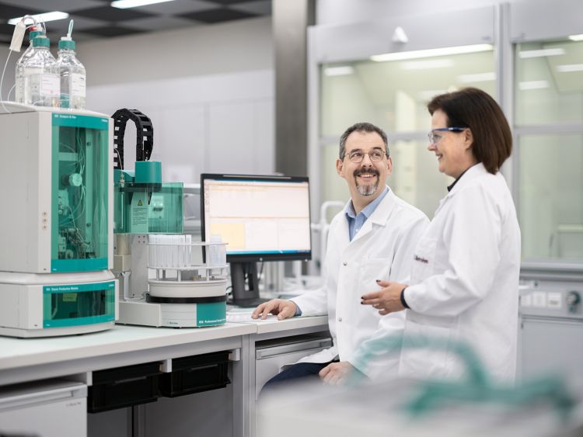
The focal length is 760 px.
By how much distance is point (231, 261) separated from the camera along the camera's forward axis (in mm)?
2734

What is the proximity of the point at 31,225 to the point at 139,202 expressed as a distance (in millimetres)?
408

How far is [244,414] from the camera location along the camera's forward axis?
2.37 meters

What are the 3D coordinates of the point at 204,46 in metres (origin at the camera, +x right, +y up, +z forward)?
(-0.82, 1.63, 7.19)

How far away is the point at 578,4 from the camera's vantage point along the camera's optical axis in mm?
4086

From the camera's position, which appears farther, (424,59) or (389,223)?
(424,59)

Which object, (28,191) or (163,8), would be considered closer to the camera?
(28,191)

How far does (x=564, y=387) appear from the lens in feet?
2.70

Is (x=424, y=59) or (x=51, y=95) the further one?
(x=424, y=59)

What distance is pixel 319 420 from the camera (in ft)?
2.82

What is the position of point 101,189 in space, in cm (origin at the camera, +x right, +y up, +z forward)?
(-53, 8, 213)

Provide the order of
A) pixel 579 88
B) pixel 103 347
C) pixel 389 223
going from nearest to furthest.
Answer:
1. pixel 103 347
2. pixel 389 223
3. pixel 579 88

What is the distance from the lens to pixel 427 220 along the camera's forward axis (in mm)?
2488

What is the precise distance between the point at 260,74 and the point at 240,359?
4.43 m

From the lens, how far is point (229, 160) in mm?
6590

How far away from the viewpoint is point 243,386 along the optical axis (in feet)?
7.78

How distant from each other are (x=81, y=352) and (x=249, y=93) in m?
4.86

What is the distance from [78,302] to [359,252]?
2.92 feet

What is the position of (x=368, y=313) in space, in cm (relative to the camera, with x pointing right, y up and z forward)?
(24, -30, 239)

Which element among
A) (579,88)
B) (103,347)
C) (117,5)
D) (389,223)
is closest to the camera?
(103,347)

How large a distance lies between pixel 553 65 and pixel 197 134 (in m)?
3.34

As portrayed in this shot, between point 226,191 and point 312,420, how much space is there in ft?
6.37

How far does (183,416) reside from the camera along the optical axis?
8.61ft
